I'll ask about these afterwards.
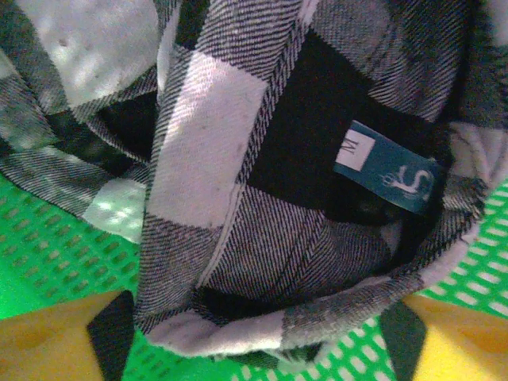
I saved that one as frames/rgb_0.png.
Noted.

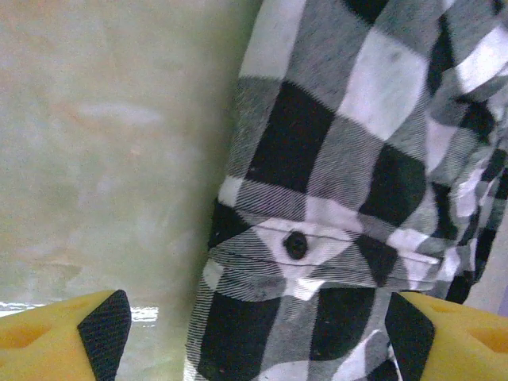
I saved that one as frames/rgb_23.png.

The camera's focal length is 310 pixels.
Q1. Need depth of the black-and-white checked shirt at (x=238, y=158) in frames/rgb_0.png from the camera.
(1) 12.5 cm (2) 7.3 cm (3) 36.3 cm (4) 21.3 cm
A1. 2

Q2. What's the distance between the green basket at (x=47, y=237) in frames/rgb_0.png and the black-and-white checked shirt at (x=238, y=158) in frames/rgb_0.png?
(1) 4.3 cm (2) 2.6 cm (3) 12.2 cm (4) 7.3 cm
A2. 3

